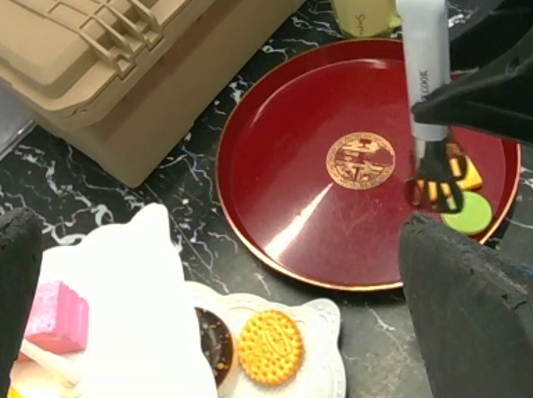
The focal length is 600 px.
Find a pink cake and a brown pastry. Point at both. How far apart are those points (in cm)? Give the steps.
Pink cake: pixel (56, 325), depth ≈ 29.5 cm
Brown pastry: pixel (269, 339), depth ≈ 40.2 cm
Gap in the image plane ≈ 12.0 cm
Depth gap = 40.2 − 29.5 = 10.7 cm
Straight-line distance = √(gap in the image plane² + depth gap²) = √(12.0² + 10.7²) = 16.1 cm
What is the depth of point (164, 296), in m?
0.313
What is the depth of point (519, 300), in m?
0.088
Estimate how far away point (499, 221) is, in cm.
53.0
